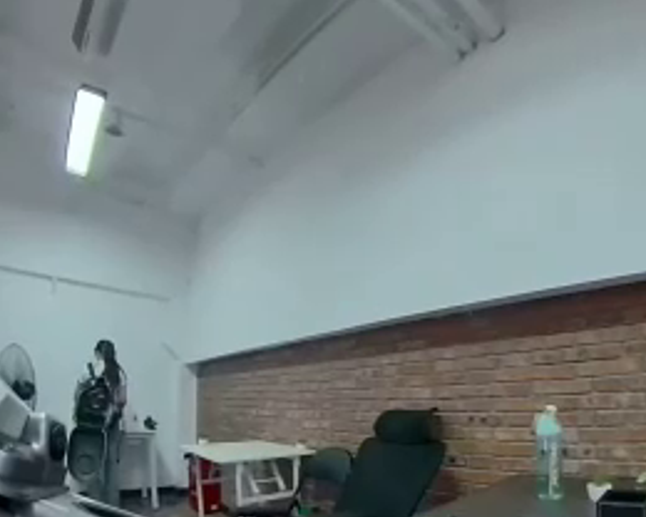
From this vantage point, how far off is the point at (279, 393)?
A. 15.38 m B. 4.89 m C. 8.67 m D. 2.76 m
D
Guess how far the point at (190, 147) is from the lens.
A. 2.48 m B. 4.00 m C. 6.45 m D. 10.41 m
B
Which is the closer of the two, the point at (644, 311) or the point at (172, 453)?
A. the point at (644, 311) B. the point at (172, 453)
A
